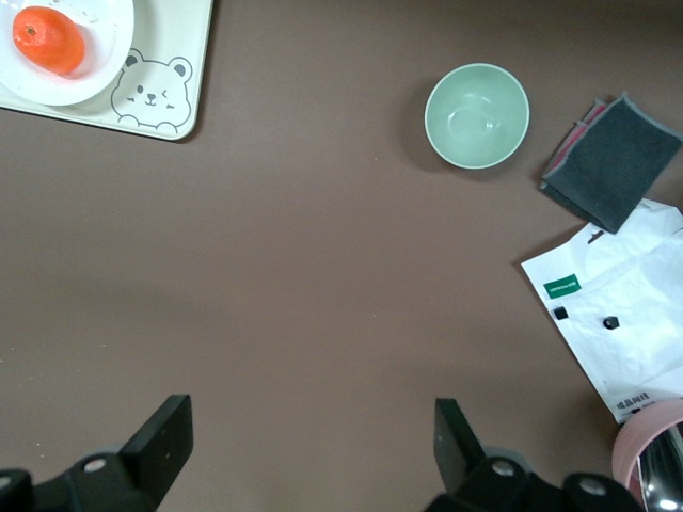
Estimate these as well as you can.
Judge whether the plate near (100, 59) lies more than 30 centimetres away from the camera. True or false?
True.
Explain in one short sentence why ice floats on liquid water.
Ice floats because it is less dense than liquid water.
What distance is the surface at (255, 276) from the camera at? Answer in cm. Digits only.
59.1
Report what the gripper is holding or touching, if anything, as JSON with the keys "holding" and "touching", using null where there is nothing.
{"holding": null, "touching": null}
What is the Euclidean distance between the surface at (255, 276) and the surface at (498, 269)? Answer in cm. Digits only.
33.8
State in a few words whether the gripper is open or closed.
It is open.
What's the difference between how far the surface at (85, 417) is and how far the surface at (498, 269) is from the camera? Answer in cm. Digits only.
8.4
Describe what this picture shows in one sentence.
A brown surface seen from above holds a white plate with an orange fruit on a bear-print tray, a light green bowl, a folded dark cloth, a white bag-like item and part of a pink-rimmed object, with black gripper fingers at the bottom edge.
